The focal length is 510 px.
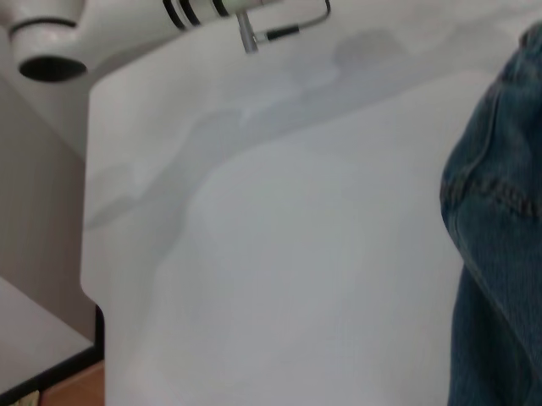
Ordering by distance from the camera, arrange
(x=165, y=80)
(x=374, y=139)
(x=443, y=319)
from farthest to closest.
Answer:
1. (x=165, y=80)
2. (x=374, y=139)
3. (x=443, y=319)

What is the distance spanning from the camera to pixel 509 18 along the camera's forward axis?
0.453 m

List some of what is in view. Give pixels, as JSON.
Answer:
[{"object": "shorts", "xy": [500, 245]}]

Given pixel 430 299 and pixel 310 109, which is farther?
pixel 310 109

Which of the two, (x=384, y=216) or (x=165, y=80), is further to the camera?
(x=165, y=80)

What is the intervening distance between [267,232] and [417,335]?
146 millimetres

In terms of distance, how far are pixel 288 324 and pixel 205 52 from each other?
432 mm

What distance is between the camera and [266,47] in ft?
1.955

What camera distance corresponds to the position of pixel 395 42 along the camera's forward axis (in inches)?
19.62

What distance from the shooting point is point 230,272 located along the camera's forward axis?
381 millimetres

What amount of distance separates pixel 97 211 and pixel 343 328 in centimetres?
30.3

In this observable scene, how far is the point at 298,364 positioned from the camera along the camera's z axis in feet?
1.007

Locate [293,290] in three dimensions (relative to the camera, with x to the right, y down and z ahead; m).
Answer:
(0.011, 0.058, 0.346)

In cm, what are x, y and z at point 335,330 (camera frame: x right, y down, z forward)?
(3.6, 7.7, 31.3)

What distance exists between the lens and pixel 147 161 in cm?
53.6

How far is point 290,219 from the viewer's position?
0.393m

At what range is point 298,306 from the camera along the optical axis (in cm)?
33.6

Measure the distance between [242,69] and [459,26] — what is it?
0.234 meters
